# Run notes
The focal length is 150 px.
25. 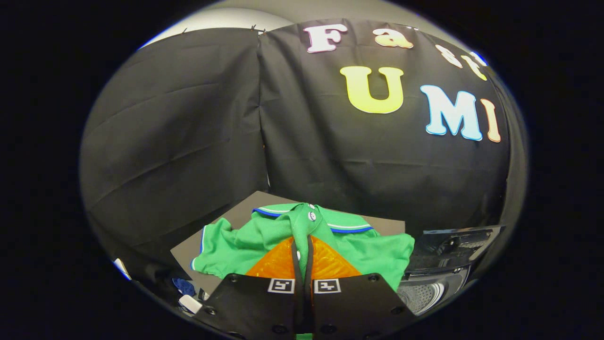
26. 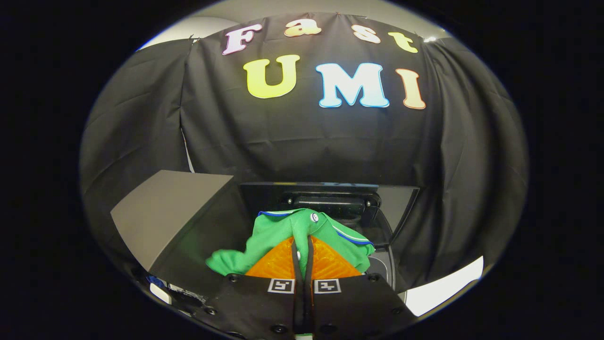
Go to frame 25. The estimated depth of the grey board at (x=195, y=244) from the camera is 22.3 cm.
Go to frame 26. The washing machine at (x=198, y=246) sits 19.6 cm from the camera.
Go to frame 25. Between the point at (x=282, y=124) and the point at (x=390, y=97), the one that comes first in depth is the point at (x=390, y=97).
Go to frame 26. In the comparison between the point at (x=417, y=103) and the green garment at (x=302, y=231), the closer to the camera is the green garment at (x=302, y=231).
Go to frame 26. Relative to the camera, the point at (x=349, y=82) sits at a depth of 60.9 cm.
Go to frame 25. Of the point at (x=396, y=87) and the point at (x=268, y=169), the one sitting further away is the point at (x=268, y=169).
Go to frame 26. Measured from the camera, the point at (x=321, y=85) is 65.4 cm away.
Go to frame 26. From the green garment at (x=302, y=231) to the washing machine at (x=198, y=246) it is 21.6 cm.
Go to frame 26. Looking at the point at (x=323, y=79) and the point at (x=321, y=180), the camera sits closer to the point at (x=323, y=79).
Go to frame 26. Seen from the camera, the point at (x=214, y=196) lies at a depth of 25.8 cm.
